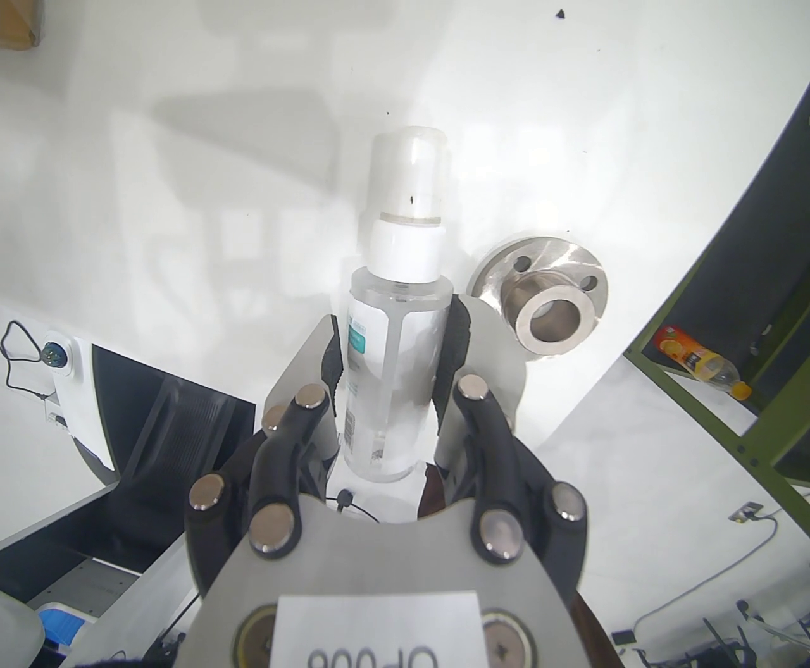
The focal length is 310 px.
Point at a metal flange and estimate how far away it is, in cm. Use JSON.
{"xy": [547, 286], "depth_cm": 11.5}
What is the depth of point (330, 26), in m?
0.099
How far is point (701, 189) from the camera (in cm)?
10.7
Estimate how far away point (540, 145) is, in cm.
10.9
